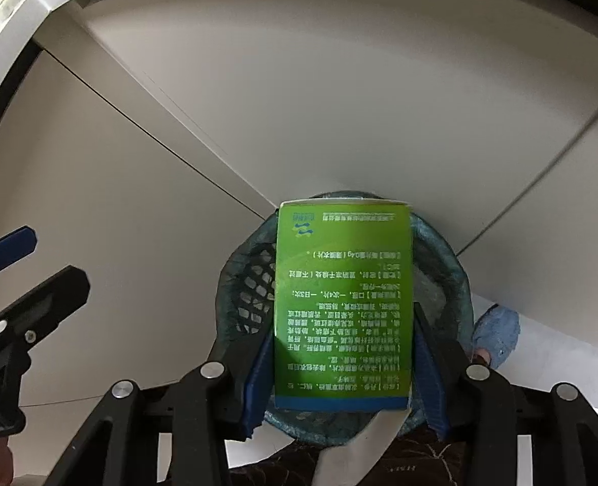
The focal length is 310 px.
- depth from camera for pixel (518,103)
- 10.5 centimetres
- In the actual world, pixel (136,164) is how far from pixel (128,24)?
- 22.6 centimetres
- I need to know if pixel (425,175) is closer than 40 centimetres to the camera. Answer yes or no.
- Yes
